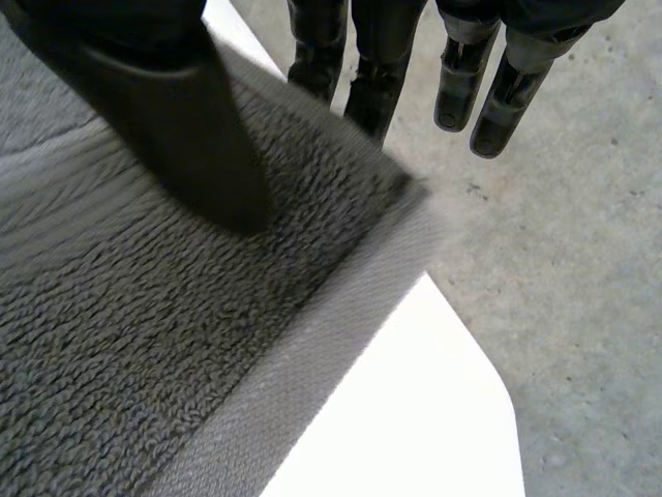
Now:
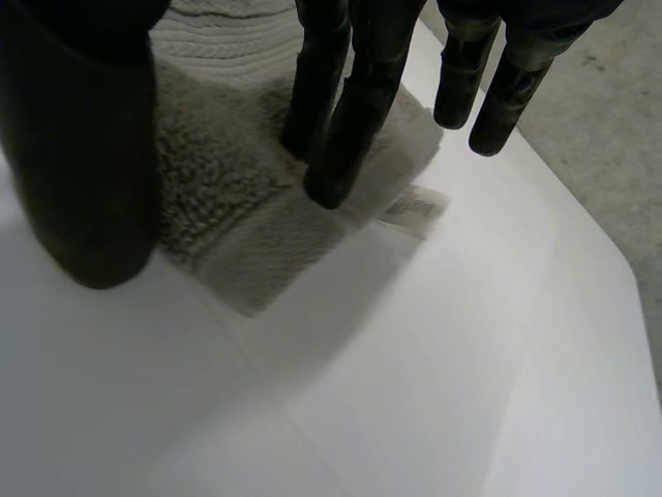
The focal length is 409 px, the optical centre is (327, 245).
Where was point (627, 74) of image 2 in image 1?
[507, 207]
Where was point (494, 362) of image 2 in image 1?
out of view
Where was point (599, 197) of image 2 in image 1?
[482, 321]
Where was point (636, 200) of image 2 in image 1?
[515, 328]
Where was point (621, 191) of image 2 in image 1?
[502, 317]
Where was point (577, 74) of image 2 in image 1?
[464, 199]
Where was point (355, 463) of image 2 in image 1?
out of view
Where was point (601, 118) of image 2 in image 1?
[485, 245]
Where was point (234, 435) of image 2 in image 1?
out of view
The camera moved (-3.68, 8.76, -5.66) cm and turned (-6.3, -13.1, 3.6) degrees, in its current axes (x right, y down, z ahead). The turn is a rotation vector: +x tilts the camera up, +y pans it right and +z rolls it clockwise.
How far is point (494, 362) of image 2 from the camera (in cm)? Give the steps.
In image 1: out of view, so can't triangulate
Depth ≈ 21.4 cm
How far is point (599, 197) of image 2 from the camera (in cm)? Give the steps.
In image 1: (482, 321)
Lens distortion: small
Without the rotation = (482, 321) rotated by (6.3, 13.1, -3.6) degrees = (602, 268)
Disparity in y = 268 - 197 = 71 px
Pixels from centre = 268 - 245 = 23 px
Depth = (focal length × move down - pixels from centre × move ahead) / disparity = (409 × 8.76 - 23 × (-5.66)) / 71 = (3582.84 - (-130.18)) / 71 = 3713.02 / 71 = 52.3 cm
